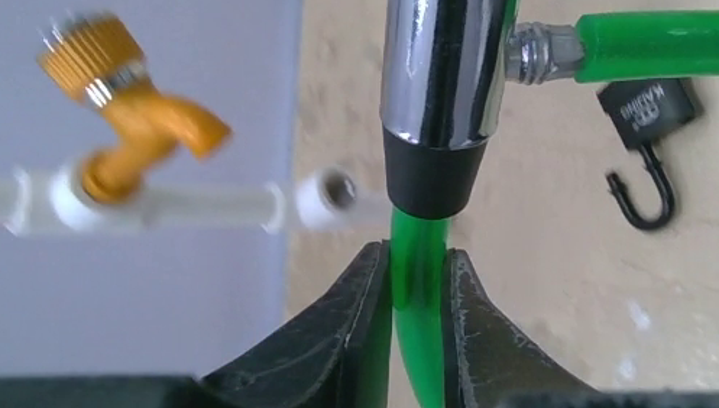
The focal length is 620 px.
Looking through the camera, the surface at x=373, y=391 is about 100 mm away.
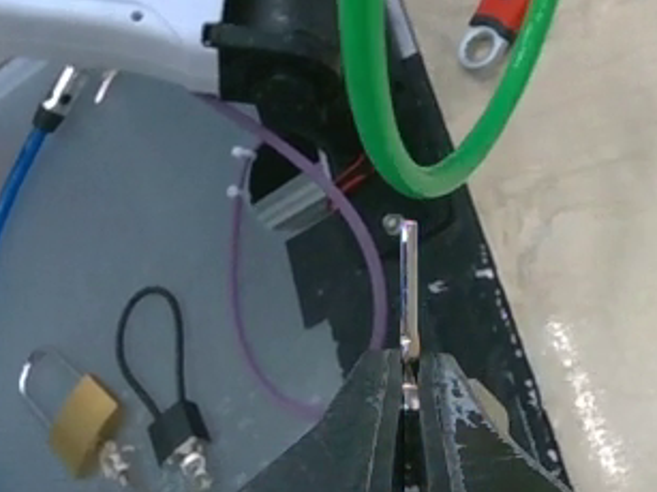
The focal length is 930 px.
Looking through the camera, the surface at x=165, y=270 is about 677 mm away.
